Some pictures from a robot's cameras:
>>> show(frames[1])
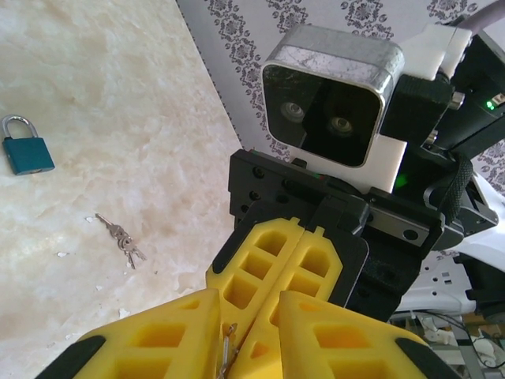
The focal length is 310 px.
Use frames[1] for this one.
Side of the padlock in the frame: left.
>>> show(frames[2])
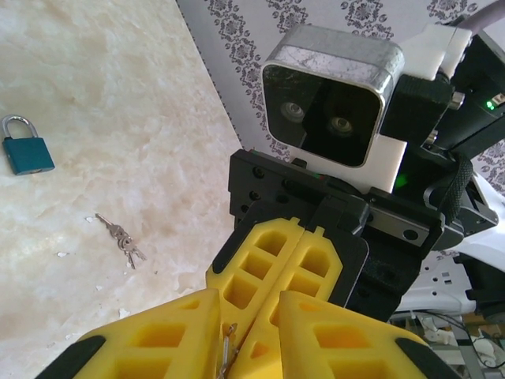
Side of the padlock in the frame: left.
